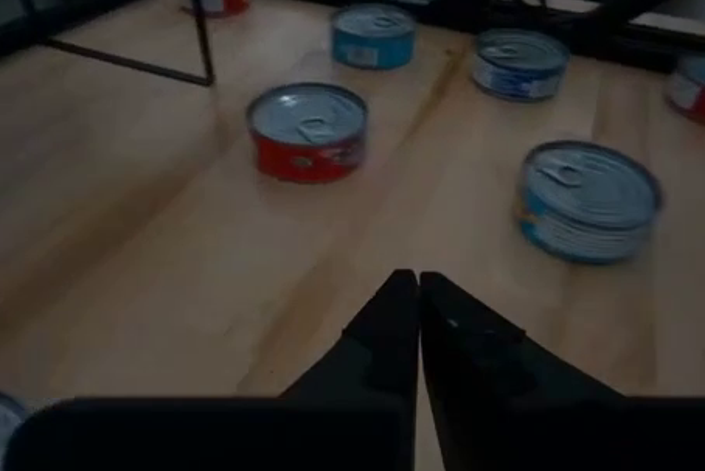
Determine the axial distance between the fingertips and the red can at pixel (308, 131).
About 9.4 in.
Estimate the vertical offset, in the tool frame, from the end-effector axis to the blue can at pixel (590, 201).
1.6 in down.
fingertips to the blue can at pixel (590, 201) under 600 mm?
Yes.
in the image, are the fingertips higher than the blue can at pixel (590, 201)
No.
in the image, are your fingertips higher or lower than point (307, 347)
Higher.
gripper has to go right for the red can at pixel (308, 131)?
No.
